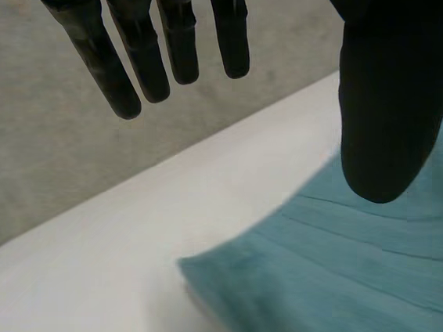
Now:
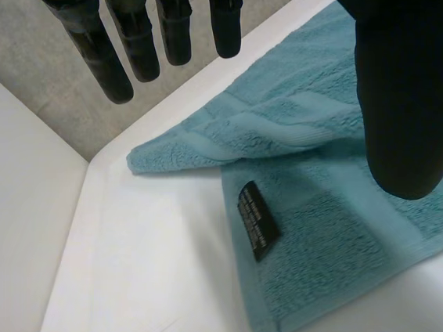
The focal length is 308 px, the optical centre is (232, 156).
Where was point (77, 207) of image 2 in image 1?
out of view
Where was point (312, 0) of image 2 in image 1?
[228, 142]
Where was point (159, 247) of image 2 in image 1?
out of view
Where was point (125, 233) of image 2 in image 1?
out of view
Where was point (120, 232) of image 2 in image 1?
out of view
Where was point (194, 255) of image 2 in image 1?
out of view
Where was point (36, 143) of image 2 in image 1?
out of view
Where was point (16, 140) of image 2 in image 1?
out of view
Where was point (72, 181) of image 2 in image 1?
out of view
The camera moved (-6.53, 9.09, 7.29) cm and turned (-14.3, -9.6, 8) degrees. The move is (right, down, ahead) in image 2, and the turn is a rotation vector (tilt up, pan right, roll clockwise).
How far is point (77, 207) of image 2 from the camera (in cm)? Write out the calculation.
In image 1: out of view, so can't triangulate
Depth: about 49.4 cm
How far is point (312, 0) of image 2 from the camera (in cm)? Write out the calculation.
In image 1: (228, 142)
Lens distortion: small
Corrected for the turn = (228, 142) rotated by (14.3, 9.6, -8) degrees = (273, 59)
Shift in y = 59 - 0 = 59 px
Pixels from centre = 59 - 156 = -97 px
Depth = (focal length * move down - pixels from centre * move ahead) / shift = (308 * 9.09 - (-97) * 7.29) / 59 = (2799.72 - (-707.13)) / 59 = 3506.85 / 59 = 59.4 cm
